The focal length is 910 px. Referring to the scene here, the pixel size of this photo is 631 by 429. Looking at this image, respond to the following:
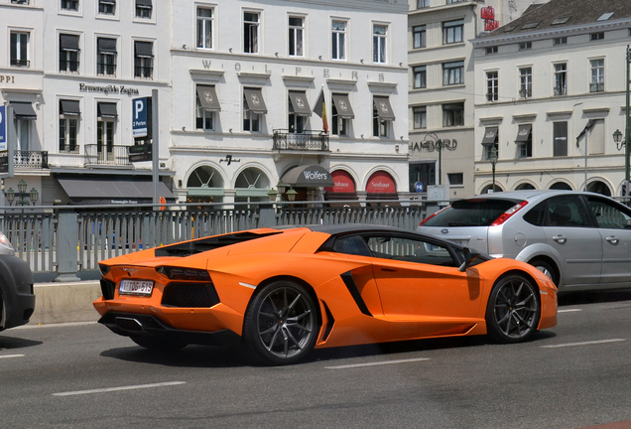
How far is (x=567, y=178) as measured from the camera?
64.8 meters

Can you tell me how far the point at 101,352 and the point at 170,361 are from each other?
3.69 ft

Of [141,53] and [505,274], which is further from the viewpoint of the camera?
[141,53]

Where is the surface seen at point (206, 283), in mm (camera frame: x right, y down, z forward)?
(-893, 567, 7496)

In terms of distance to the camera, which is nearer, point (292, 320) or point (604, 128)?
point (292, 320)

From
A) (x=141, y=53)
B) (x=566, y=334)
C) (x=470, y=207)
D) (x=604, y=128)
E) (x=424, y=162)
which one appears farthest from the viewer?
(x=424, y=162)

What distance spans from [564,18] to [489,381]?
63.6 metres

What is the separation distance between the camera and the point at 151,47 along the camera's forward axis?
48.8 meters

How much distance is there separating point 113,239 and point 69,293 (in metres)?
1.00

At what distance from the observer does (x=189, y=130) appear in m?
49.3

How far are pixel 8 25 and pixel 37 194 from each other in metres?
8.46

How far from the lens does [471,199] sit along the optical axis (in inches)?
496

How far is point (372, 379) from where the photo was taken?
7.25 meters

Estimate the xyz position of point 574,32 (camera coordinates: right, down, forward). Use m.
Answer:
(18.33, -12.86, 64.44)

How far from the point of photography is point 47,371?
7.85 m

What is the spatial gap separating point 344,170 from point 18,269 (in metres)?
45.2

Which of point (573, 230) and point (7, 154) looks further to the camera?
point (7, 154)

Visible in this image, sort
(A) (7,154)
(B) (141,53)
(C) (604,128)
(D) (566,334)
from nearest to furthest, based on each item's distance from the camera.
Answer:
(D) (566,334)
(A) (7,154)
(B) (141,53)
(C) (604,128)

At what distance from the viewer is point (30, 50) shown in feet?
150

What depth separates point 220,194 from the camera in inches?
1992

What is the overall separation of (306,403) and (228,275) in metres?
1.59

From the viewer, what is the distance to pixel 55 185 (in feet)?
151

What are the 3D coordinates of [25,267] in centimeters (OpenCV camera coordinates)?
(-302, 55, 951)
